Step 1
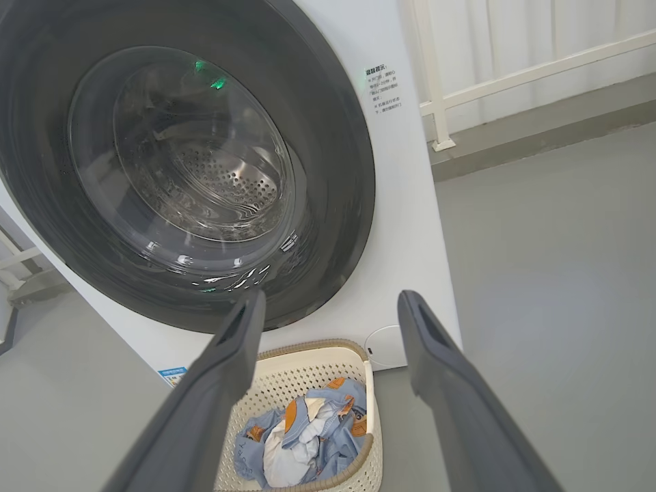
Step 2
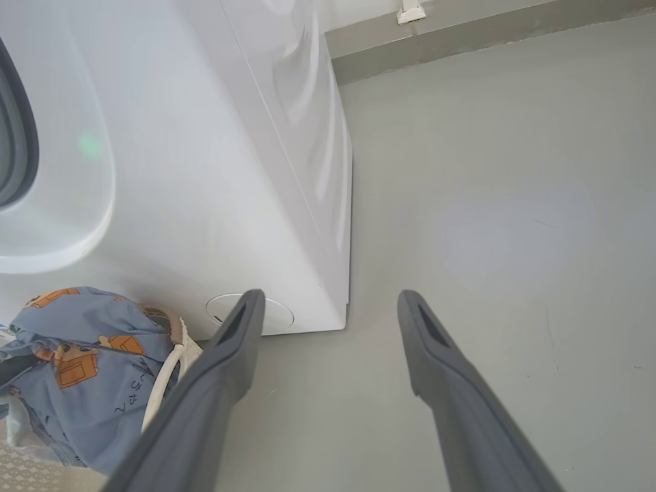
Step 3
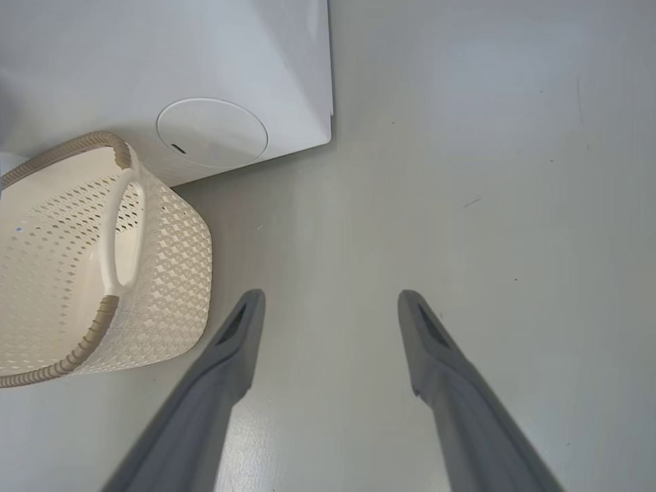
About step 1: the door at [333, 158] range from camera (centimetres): 35.7
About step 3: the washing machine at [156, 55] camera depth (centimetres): 24.4
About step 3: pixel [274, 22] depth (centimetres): 24.2
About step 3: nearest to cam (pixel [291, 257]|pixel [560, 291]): pixel [560, 291]
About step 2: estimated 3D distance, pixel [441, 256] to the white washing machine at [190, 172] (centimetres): 35.8
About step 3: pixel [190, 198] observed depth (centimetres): 43.1
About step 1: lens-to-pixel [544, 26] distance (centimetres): 100.3
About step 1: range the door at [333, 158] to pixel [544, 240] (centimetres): 63.2
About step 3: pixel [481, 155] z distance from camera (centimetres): 32.1
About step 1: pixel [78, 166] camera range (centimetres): 42.8
